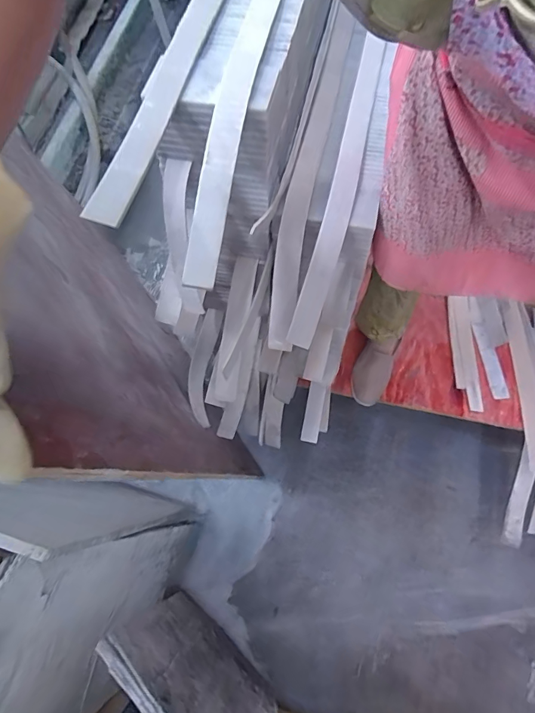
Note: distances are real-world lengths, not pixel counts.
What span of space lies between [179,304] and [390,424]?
773 millimetres

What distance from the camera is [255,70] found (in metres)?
0.46

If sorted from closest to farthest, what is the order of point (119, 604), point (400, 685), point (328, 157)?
1. point (328, 157)
2. point (119, 604)
3. point (400, 685)

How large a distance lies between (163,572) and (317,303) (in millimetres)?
727

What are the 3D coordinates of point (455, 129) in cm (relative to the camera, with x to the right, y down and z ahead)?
(20.8, -25.0, 43.8)

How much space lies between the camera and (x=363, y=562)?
1.02 metres

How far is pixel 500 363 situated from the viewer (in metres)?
0.95

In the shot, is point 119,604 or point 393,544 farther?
point 393,544

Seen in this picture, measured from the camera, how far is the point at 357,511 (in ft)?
3.48

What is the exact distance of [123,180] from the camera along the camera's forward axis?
0.40m

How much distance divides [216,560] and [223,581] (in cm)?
5.2

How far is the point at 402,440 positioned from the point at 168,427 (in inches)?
30.50

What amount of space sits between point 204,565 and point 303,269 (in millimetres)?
859

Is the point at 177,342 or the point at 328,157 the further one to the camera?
the point at 177,342

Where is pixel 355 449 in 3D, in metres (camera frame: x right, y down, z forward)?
(0.248, 0.263, 1.118)

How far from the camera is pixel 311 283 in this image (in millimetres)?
542

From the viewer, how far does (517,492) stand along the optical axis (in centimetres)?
90.3

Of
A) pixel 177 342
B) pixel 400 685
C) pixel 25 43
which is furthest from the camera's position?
pixel 177 342

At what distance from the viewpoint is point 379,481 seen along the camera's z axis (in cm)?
108.3

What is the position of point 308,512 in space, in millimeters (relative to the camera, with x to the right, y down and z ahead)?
(110, 418, 1070)

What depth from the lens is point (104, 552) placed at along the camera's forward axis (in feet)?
2.04

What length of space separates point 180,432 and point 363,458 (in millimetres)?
685

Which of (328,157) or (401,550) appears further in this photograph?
(401,550)
